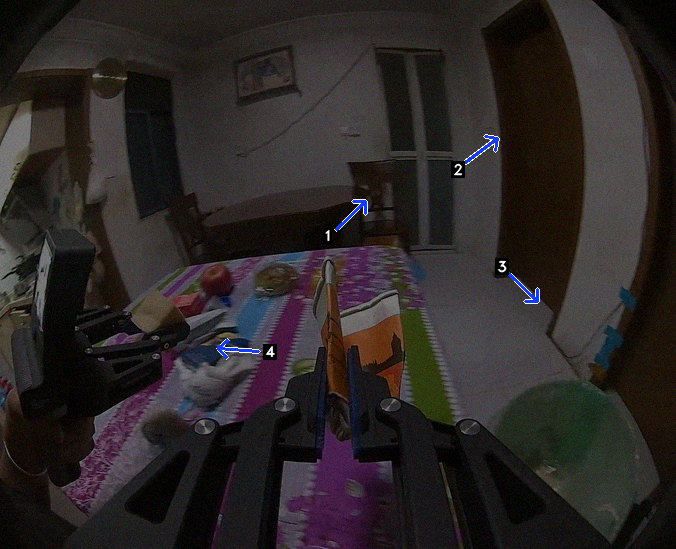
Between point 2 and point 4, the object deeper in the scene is point 2.
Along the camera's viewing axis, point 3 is 5.1 ft out.
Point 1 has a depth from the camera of 5.0 ft.
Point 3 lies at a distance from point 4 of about 6.9 ft.
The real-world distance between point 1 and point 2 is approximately 4.2 ft.
